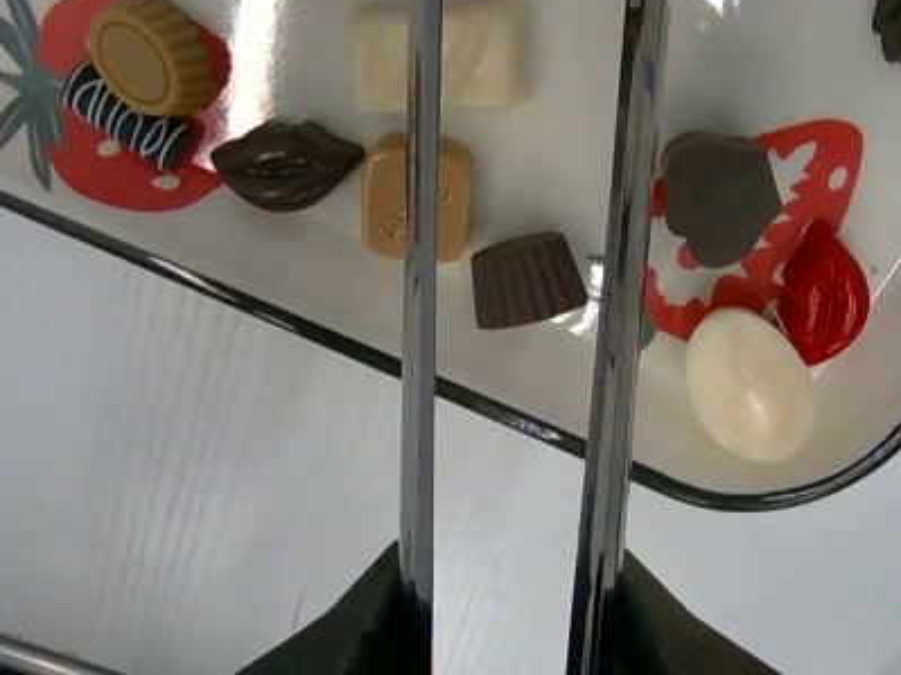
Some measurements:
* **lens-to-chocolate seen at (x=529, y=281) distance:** 7.8 in
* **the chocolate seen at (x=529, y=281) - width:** 0.9 in
